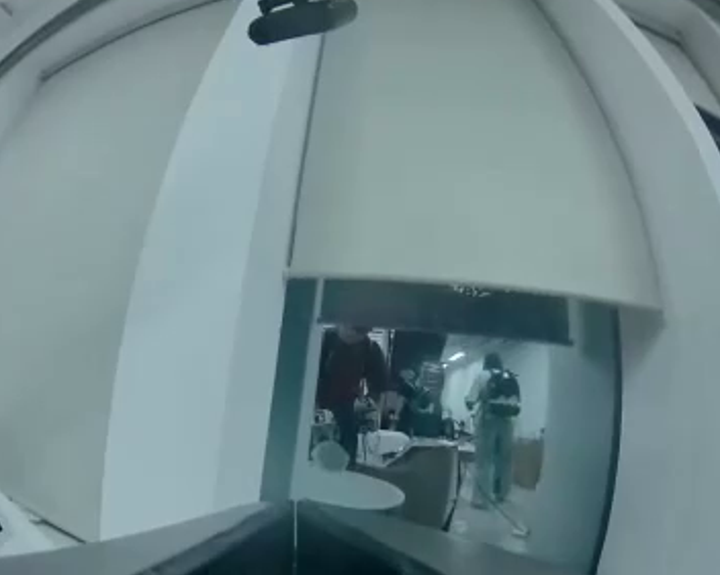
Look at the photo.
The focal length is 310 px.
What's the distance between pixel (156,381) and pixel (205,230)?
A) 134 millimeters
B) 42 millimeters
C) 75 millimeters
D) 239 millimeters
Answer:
D
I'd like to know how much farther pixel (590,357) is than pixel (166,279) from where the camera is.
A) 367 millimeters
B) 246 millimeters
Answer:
A
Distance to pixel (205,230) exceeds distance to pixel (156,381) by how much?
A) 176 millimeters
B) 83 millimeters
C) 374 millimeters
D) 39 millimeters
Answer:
B
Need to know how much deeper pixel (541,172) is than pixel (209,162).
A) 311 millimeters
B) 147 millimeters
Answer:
B
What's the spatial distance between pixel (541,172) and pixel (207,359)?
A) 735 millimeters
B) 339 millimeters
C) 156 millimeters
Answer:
A
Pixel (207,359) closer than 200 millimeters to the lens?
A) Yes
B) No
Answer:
B
